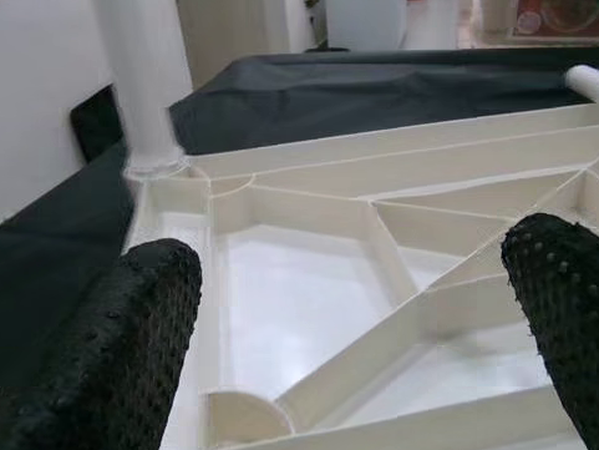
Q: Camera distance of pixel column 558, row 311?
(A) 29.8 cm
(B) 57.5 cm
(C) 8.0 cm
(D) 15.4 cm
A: C
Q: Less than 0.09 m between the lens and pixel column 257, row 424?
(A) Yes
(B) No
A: B
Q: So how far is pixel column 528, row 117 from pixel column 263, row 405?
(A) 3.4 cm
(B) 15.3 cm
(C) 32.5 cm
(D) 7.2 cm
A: C
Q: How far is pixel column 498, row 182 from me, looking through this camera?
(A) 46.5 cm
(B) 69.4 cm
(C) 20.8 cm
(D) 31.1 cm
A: D
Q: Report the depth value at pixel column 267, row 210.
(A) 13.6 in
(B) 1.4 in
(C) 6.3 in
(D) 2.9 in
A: A
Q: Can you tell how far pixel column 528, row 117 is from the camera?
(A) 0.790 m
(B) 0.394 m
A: B
